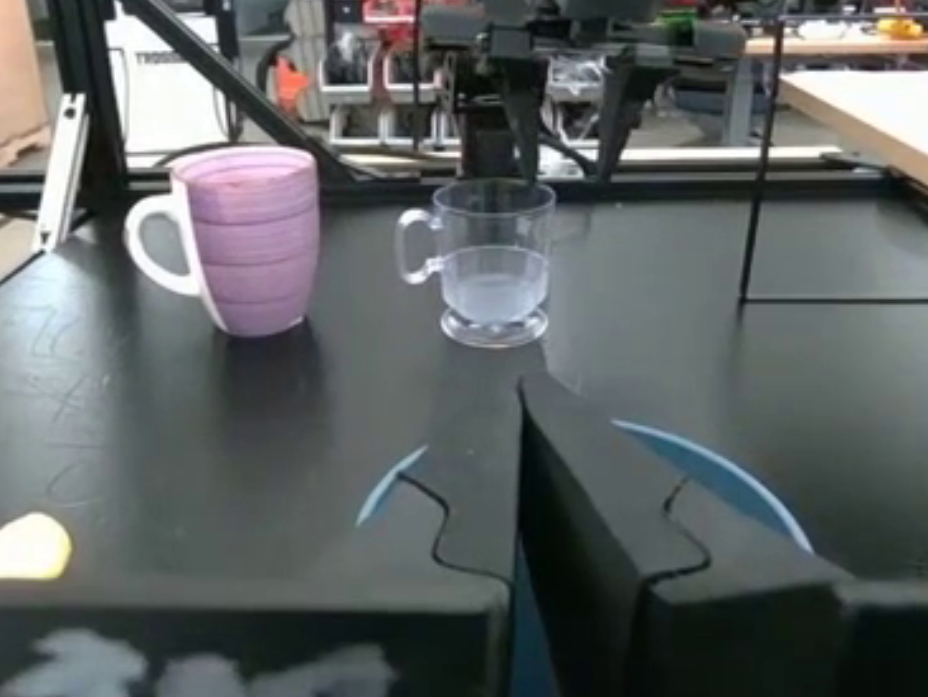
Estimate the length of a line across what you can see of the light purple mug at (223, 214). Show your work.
True size: about 11.4 cm
Endpoints: (223, 150), (223, 330)
Size in the image = 330 - 150 = 180 px
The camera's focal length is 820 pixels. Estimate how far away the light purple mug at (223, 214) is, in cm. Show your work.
Depth = focal length * true size / size in the image = 820 * 11.4 / 180 = 51.9 cm
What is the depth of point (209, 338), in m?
0.513
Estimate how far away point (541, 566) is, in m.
0.088
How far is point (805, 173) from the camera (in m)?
0.766
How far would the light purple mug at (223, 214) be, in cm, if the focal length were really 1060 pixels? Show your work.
Depth = focal length * true size / size in the image = 1060 * 11.4 / 180 = 67.1 cm
